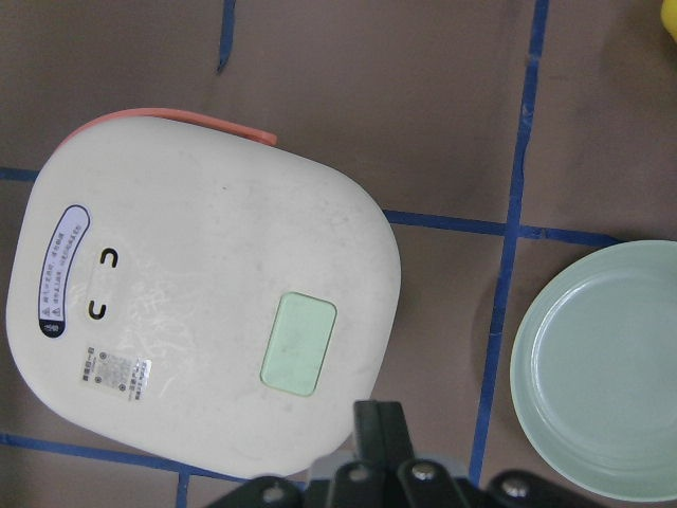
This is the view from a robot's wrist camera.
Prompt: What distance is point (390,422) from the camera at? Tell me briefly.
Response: Roughly 5.6 inches.

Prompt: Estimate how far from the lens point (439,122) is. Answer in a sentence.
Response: Its depth is about 15.3 inches.

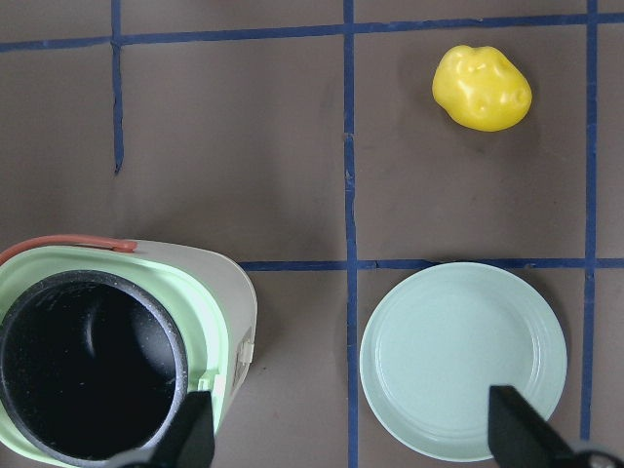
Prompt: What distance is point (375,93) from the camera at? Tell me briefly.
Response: Roughly 18.2 inches.

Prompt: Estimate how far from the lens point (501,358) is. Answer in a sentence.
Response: Its depth is about 18.2 inches.

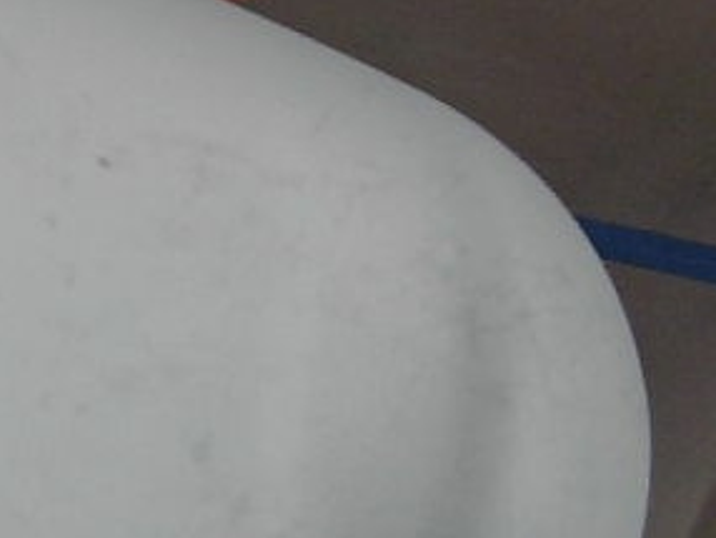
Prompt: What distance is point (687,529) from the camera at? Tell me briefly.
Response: Roughly 13.5 inches.

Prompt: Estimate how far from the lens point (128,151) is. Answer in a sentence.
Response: Its depth is about 5.6 inches.

